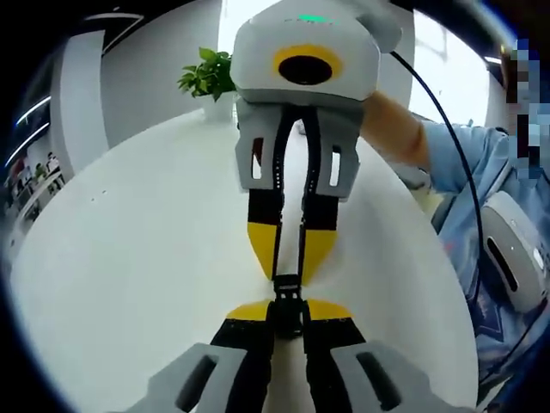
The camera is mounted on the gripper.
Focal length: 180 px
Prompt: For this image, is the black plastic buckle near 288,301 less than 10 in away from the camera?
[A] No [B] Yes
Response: [B]

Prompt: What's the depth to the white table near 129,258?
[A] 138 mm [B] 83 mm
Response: [A]

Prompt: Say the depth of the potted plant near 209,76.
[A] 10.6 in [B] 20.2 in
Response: [B]

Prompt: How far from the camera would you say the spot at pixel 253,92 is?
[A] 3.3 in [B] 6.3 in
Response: [A]

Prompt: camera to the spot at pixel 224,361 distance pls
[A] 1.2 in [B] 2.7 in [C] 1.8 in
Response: [C]

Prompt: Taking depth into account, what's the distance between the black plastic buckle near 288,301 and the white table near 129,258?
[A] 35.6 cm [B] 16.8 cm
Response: [B]

